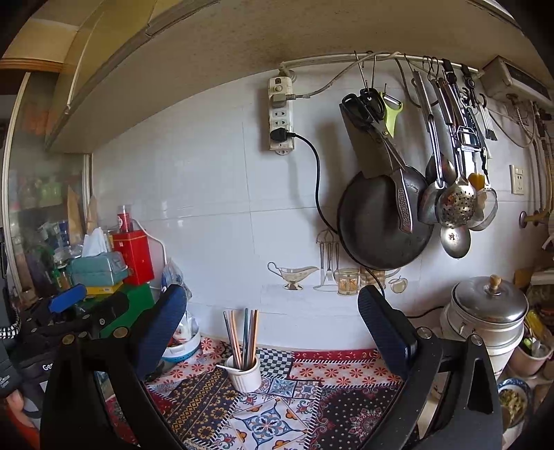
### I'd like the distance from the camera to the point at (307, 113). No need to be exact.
roughly 47 centimeters

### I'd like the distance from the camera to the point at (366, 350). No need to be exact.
roughly 51 centimeters

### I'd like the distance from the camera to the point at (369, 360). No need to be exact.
roughly 51 centimeters

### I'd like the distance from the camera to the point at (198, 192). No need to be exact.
roughly 60 centimeters

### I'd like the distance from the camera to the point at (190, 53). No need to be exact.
roughly 33 centimeters

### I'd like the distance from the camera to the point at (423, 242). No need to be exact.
roughly 39 centimeters

